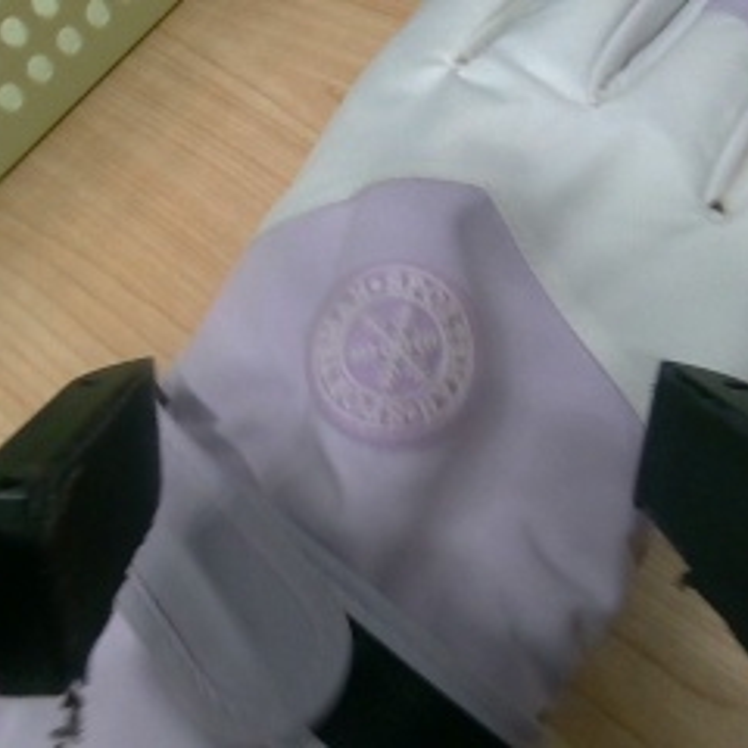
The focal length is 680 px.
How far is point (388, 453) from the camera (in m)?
0.094
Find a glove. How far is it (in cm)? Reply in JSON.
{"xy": [578, 207], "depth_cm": 10.8}
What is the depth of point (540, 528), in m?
0.093
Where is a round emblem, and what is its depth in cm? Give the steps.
Location: (391, 344)
Endpoints: (391, 266), (391, 441)
Apparent span = 441 - 266 = 175 px
True span ≈ 2.5 cm
Distance from the camera = focal length * true span / apparent span = 680 * 2.5 / 175 = 9.7 cm
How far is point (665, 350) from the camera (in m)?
0.102
